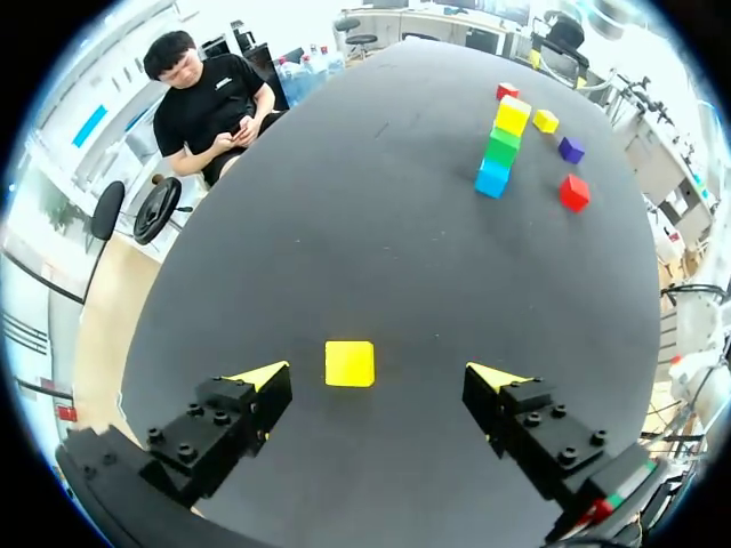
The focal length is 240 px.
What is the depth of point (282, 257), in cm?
21.9
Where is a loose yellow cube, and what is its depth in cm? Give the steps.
Location: (351, 363)
Edges: (324, 364), (374, 364)
Size in the image = 374 - 324 = 50 px
Physical size: about 3.3 cm
Depth = focal length * physical size / size in the image = 240 * 3.3 / 50 = 15.8 cm
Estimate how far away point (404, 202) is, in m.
0.231
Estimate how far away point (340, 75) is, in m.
0.365
